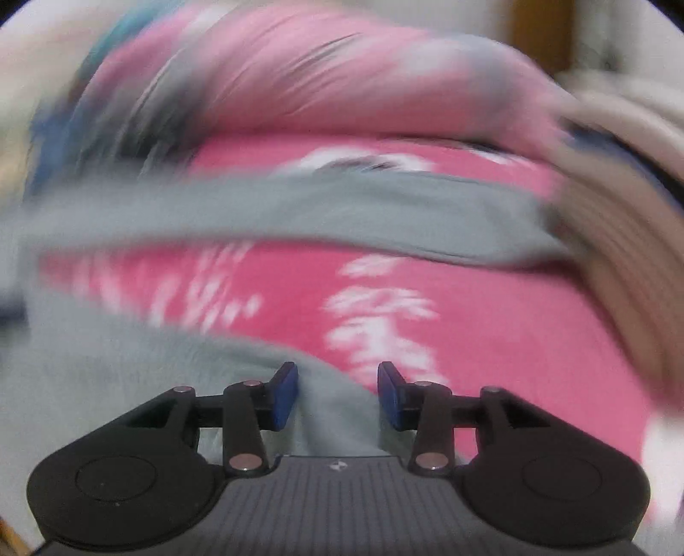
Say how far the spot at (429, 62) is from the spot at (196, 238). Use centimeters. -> 55.6 centimeters
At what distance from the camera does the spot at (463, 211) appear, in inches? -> 12.8 inches
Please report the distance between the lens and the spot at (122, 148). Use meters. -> 0.415 meters
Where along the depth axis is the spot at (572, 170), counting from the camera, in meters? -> 0.282 meters
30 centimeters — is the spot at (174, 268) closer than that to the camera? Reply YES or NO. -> YES
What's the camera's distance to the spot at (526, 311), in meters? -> 0.215 meters
